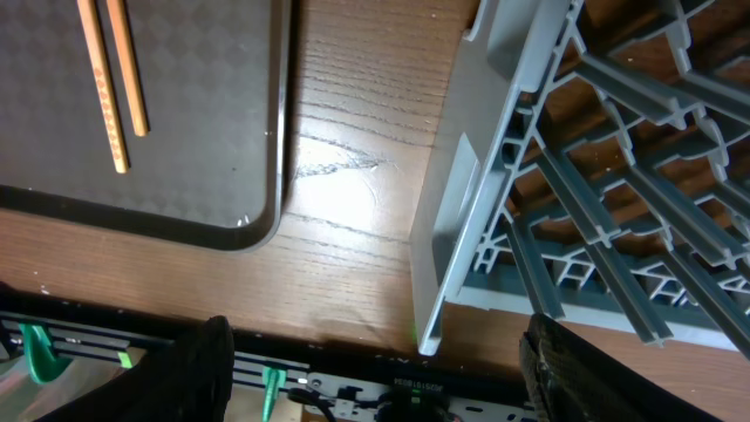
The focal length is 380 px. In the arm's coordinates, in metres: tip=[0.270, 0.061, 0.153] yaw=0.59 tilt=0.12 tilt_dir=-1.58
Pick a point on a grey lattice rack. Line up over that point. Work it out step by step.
Grey lattice rack: pixel (673, 294)
Going straight down, the gripper lands at: (391, 129)
Offset right in the picture ≈ 0.201 m
Offset up in the picture ≈ -0.107 m
Picture right, in the arm's axes = (cos(yaw), sin(yaw)) = (cos(0.59), sin(0.59)) = (0.831, 0.556)
Picture up, in the arm's axes = (-sin(yaw), cos(yaw)) = (-0.556, 0.831)
Move = offset right × picture right + offset up × picture up = 0.201 × (0.831, 0.556) + (-0.107) × (-0.556, 0.831) = (0.227, 0.023) m
Target = tip + move = (0.270, 0.061) + (0.227, 0.023) = (0.497, 0.084) m
Length of the move = √(0.227² + 0.023²) = 0.228 m
Lined up already (within 0.02 m)? 0.228 ≥ 0.02, so no
